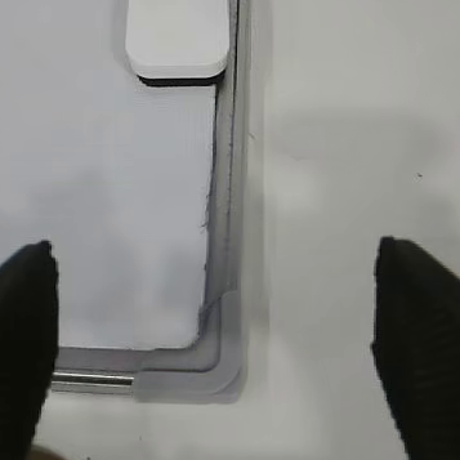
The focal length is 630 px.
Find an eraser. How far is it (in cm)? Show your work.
Location: (178, 5)
Edge pixels: (129, 7), (227, 7)
Size in the image = 227 - 129 = 98 px
Physical size ≈ 6.1 cm
Depth = focal length × physical size / size in the image = 630 × 6.1 / 98 = 39.2 cm
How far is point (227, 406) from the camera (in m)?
0.286
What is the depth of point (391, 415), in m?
0.284
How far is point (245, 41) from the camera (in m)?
0.410
